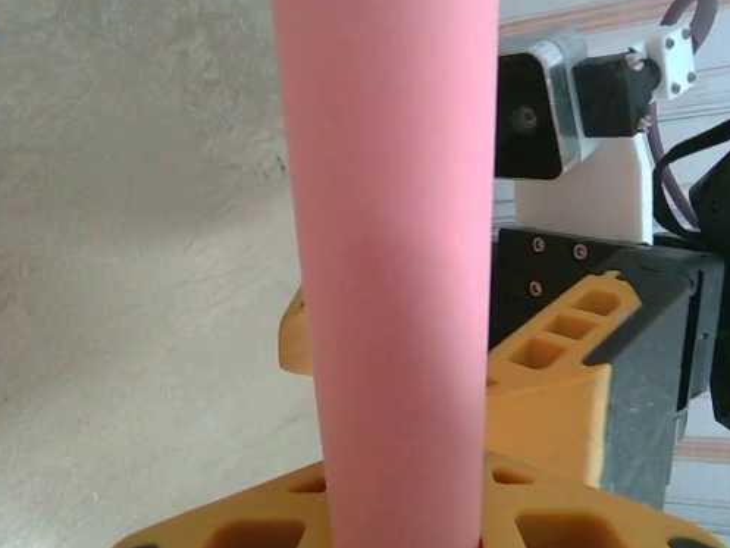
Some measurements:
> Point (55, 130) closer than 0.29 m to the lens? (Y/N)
Y
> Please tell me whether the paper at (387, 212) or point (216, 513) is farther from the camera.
Point (216, 513)
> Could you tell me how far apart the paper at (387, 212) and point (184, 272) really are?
0.218 m
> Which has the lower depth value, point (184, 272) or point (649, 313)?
Point (649, 313)
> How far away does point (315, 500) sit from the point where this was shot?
0.075 m
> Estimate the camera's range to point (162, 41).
0.244 m
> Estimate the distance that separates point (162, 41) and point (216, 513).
0.223 m
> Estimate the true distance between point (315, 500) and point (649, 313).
0.091 m
